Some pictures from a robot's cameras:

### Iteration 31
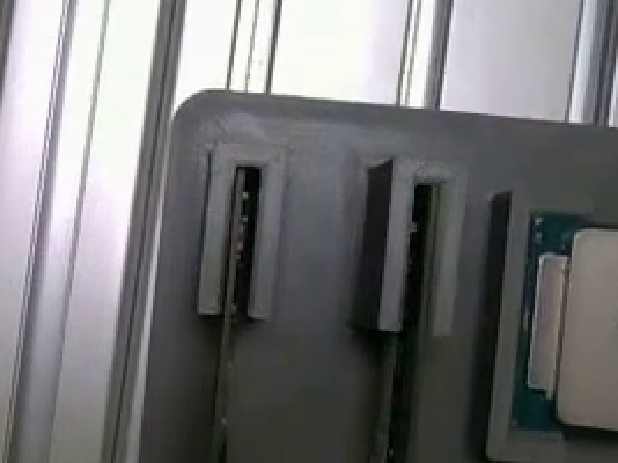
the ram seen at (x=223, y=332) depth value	17.6 cm

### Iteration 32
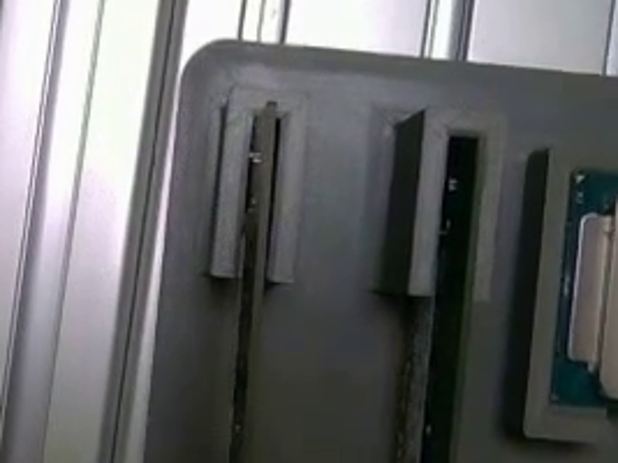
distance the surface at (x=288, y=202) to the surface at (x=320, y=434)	5.2 cm
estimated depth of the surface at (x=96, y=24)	19.6 cm
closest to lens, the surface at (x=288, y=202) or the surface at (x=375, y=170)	the surface at (x=288, y=202)

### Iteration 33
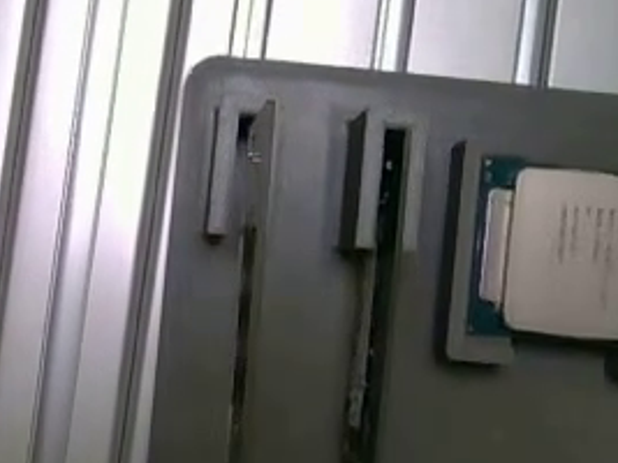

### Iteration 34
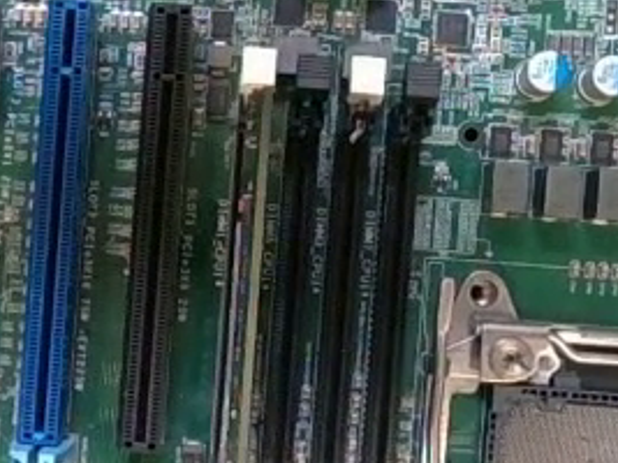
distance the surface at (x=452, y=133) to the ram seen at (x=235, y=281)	5.4 cm
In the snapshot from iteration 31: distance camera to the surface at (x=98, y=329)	20.7 cm
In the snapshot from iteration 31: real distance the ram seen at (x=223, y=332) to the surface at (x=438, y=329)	4.2 cm
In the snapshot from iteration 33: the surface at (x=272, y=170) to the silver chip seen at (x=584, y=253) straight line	8.2 cm
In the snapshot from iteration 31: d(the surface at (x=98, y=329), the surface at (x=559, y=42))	12.6 cm
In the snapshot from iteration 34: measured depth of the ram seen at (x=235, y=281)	18.7 cm
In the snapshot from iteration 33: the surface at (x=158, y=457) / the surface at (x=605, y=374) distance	12.1 cm
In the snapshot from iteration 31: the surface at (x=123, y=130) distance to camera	21.1 cm
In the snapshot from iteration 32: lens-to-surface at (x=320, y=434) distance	18.9 cm
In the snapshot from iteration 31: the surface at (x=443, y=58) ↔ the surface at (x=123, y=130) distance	7.6 cm
